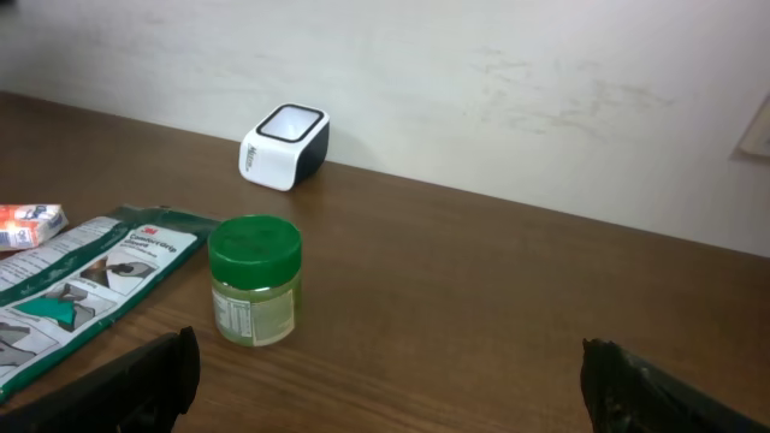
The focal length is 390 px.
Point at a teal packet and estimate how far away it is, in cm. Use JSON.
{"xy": [81, 278], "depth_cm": 31.8}
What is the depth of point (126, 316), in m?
0.311
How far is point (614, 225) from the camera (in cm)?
58.1
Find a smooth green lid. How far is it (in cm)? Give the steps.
Location: (255, 241)
Opposite edges: (209, 252), (300, 252)
Apparent size = 300 − 209 = 91 px
True size ≈ 6.1 cm
Distance = focal length × true size ÷ apparent size = 390 × 6.1 ÷ 91 = 26.1 cm
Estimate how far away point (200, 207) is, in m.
0.472
